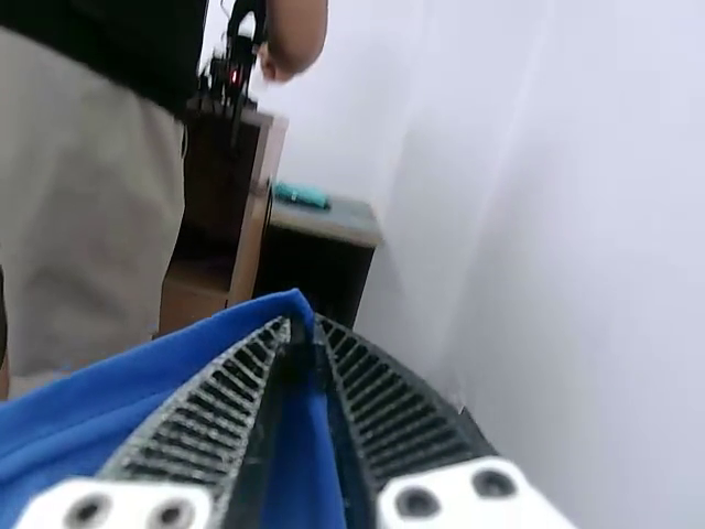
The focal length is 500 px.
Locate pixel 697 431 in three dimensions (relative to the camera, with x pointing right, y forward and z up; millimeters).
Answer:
(398, 564, -197)

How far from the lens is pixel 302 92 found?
1.306m

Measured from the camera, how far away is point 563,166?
0.907m

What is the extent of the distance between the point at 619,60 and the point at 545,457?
25.94 inches

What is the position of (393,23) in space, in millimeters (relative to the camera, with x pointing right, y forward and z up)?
(118, 1245, 579)

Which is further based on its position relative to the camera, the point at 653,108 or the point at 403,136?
the point at 403,136

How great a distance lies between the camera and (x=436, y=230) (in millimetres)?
1243

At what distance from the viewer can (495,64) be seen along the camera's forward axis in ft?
3.675

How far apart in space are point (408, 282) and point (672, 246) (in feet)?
2.351

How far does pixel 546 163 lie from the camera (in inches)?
37.85

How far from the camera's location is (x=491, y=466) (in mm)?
80

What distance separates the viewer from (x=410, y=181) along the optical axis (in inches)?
50.07

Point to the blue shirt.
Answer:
(121, 408)

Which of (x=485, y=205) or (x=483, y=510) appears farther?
(x=485, y=205)

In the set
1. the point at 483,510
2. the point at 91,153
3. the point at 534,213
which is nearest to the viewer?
the point at 483,510

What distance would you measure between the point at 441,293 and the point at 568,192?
0.454 m

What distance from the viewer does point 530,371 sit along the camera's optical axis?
3.062 feet

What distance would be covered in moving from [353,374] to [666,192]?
27.59 inches
